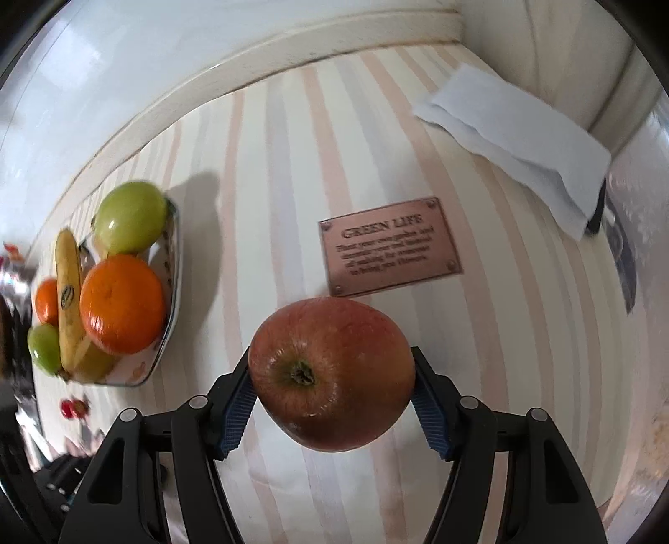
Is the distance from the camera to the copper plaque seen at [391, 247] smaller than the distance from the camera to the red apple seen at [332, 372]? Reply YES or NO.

NO

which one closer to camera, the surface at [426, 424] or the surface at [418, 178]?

the surface at [426, 424]

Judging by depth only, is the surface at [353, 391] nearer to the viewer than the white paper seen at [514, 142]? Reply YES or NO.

YES

